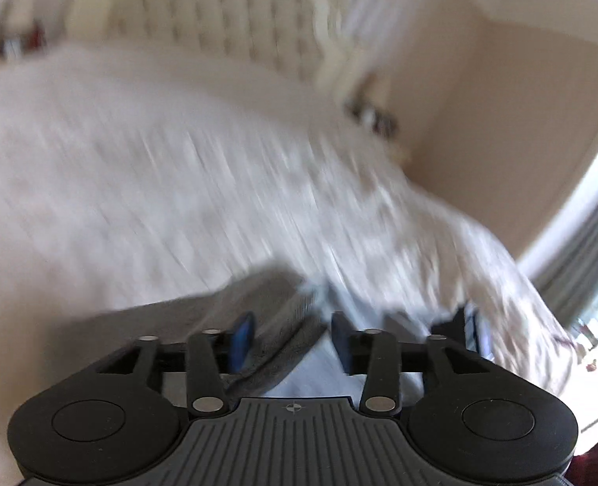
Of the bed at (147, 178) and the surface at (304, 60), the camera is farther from the surface at (304, 60).
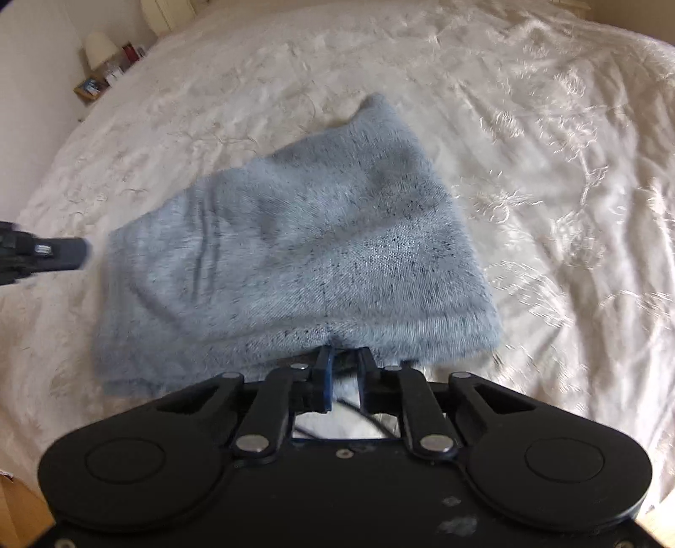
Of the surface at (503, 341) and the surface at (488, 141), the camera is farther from the surface at (488, 141).
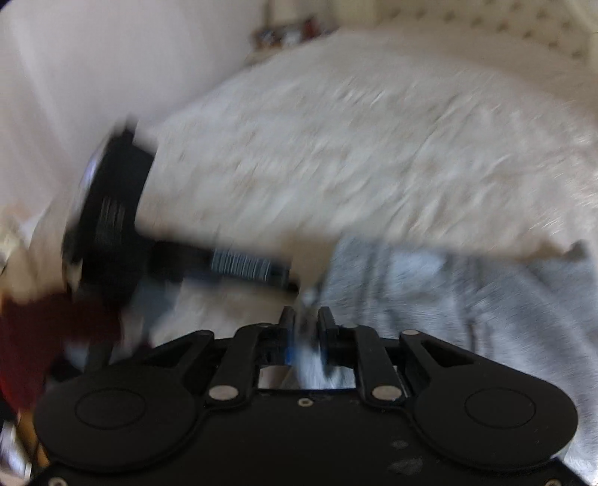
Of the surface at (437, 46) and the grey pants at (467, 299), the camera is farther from the surface at (437, 46).
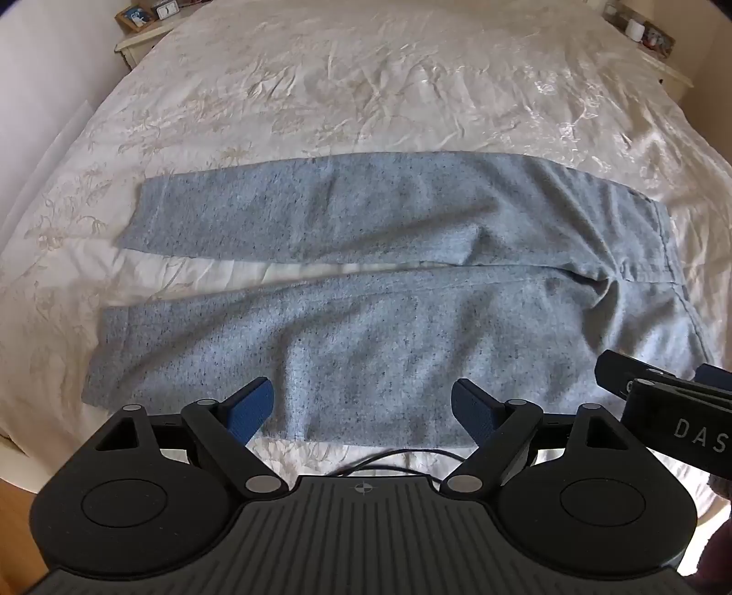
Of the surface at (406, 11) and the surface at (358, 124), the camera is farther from the surface at (406, 11).
